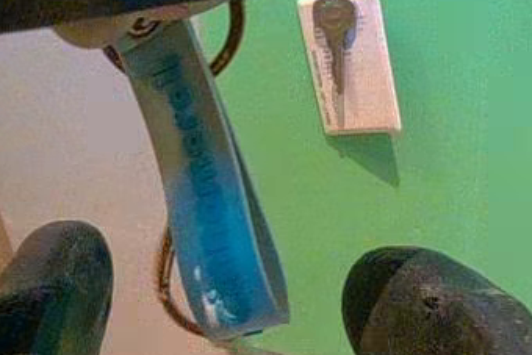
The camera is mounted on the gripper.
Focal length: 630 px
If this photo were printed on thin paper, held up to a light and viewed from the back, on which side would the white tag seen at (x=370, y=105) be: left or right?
left
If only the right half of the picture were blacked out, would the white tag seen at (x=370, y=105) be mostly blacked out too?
yes
